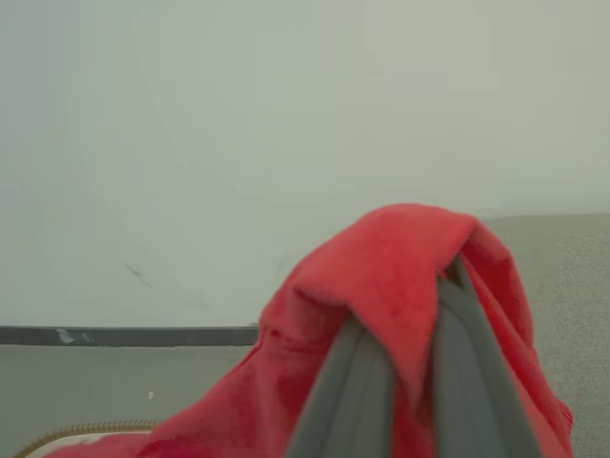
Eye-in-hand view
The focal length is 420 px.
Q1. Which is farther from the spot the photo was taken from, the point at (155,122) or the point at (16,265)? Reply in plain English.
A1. For the point at (155,122) versus the point at (16,265), the deeper object is the point at (16,265).

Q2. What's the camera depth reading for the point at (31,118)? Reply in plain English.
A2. The depth of the point at (31,118) is 69.2 centimetres.

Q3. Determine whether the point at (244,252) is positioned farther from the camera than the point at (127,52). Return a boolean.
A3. true

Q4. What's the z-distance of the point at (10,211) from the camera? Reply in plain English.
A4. The photo places the point at (10,211) at a depth of 80.4 centimetres.

